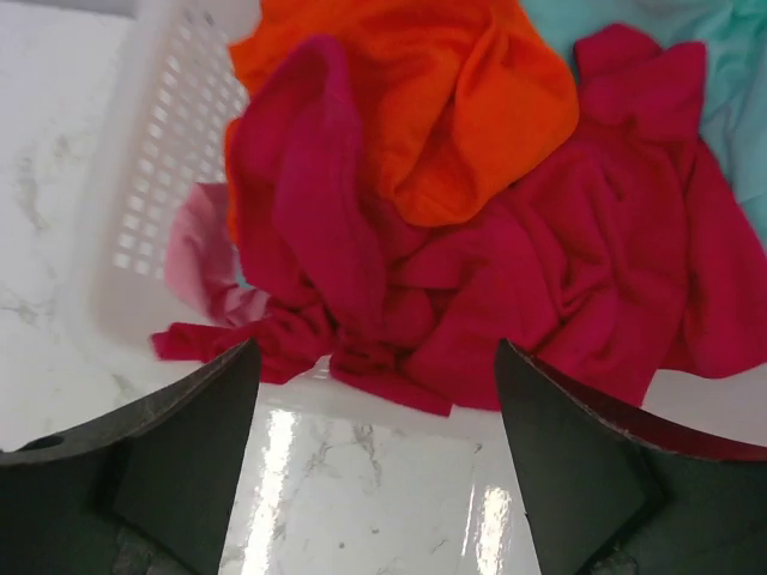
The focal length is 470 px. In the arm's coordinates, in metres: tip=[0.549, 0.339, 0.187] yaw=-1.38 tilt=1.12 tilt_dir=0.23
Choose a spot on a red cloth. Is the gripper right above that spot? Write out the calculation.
Red cloth: pixel (618, 264)
Where the gripper would land: (385, 369)
Error right in the image ≈ 0.112 m
Error up in the image ≈ 0.050 m
Image right, in the arm's axes = (cos(yaw), sin(yaw)) = (cos(-1.38), sin(-1.38)) = (0.190, -0.982)
Image up, in the arm's axes = (-sin(yaw), cos(yaw)) = (0.982, 0.190)
Move = error right × image right + error up × image up = 0.112 × (0.190, -0.982) + 0.050 × (0.982, 0.190) = (0.070, -0.100) m
Goal = tip + move = (0.549, 0.339) + (0.070, -0.100) = (0.619, 0.239) m
Distance to move = √(0.070² + (-0.100)²) = 0.122 m
Lined up (within 0.02 m)? 0.122 ≥ 0.02, so no
